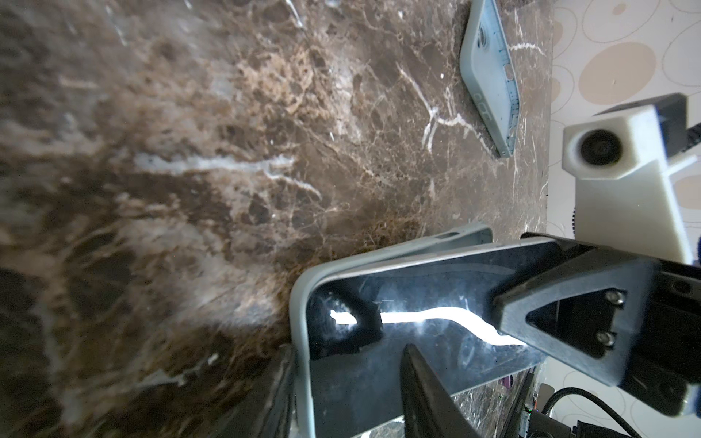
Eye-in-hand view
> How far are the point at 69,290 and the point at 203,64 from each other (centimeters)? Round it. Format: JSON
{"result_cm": 6}
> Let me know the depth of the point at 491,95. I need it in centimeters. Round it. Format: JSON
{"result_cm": 24}
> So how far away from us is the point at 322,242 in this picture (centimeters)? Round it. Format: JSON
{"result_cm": 11}
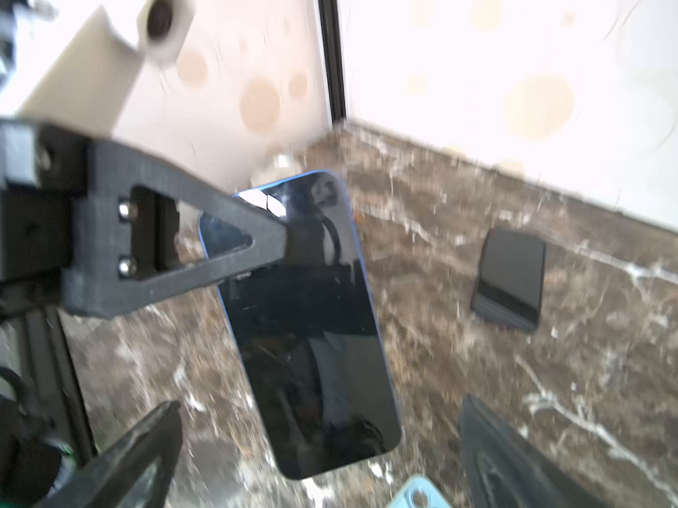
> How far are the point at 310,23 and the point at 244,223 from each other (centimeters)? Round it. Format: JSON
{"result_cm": 68}
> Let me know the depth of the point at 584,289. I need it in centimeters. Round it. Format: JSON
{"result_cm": 39}
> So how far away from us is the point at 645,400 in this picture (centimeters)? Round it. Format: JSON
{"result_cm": 30}
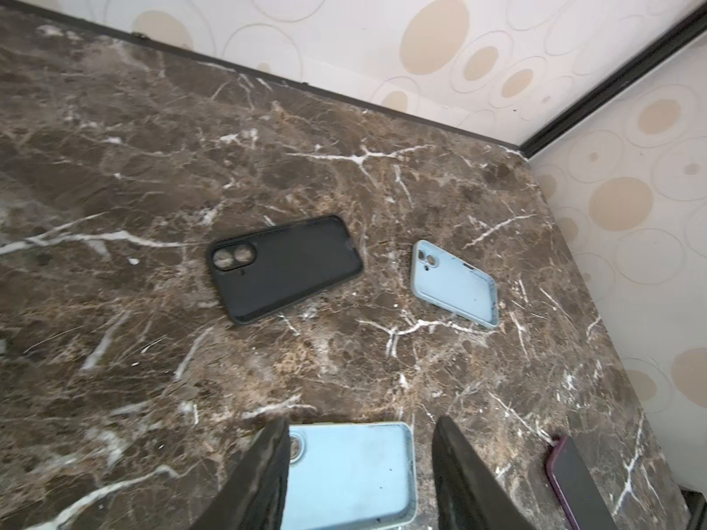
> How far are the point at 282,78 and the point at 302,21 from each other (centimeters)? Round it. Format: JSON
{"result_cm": 7}
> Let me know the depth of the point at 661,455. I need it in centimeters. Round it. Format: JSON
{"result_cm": 51}
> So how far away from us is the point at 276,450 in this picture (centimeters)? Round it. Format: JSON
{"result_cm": 8}
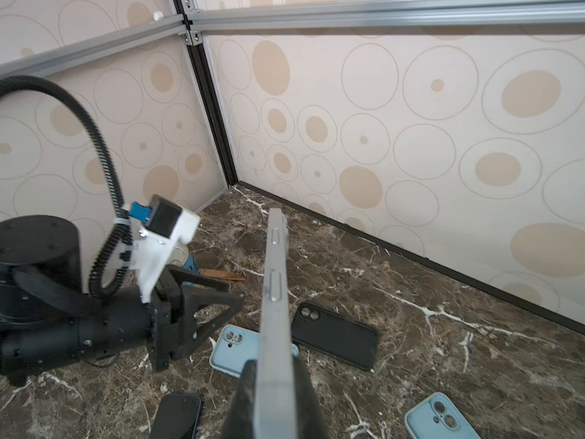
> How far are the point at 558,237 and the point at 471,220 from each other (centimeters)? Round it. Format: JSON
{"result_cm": 11}
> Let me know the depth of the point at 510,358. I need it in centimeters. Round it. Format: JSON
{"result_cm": 46}
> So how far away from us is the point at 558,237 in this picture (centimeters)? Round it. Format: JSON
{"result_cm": 46}
